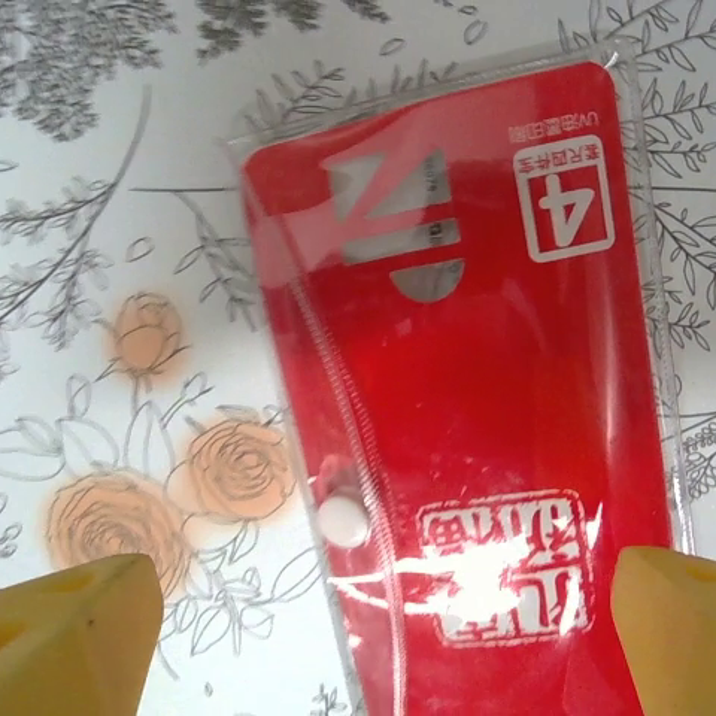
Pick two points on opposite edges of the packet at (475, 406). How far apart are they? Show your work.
Real span ≈ 7.8 cm
Endpoints: (299, 431), (651, 383)
Span in pixels = √((651 − 299)² + (431 − 383)²) = 355 px
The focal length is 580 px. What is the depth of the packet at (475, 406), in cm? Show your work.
Distance from the camera = focal length × real span ÷ span in pixels = 580 × 7.8 ÷ 355 = 12.7 cm
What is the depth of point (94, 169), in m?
0.132
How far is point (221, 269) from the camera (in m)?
0.133
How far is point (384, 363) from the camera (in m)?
0.126
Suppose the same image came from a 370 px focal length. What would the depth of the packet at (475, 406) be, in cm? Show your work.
Distance from the camera = focal length × real span ÷ span in pixels = 370 × 7.8 ÷ 355 = 8.1 cm
